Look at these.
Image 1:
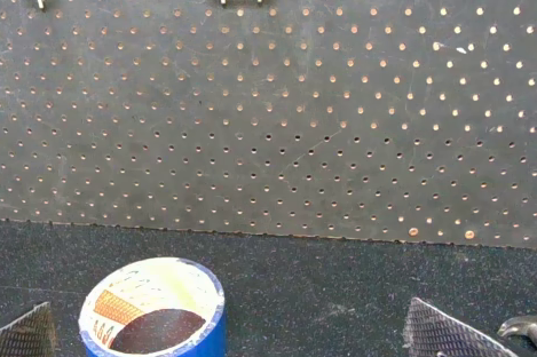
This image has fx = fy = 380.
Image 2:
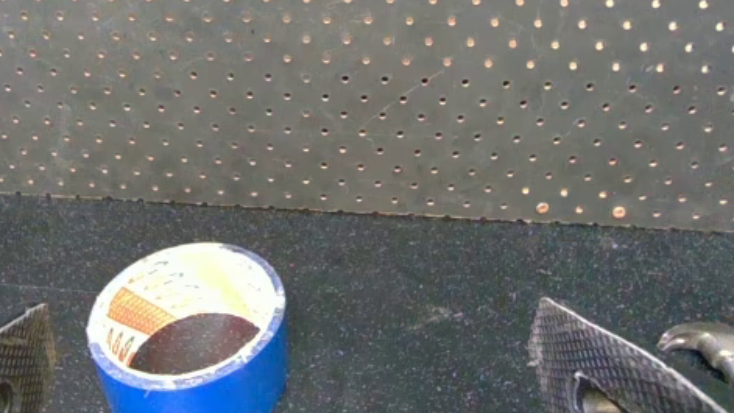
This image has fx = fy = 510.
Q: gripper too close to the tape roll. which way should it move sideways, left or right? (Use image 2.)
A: right
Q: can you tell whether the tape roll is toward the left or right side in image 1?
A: left
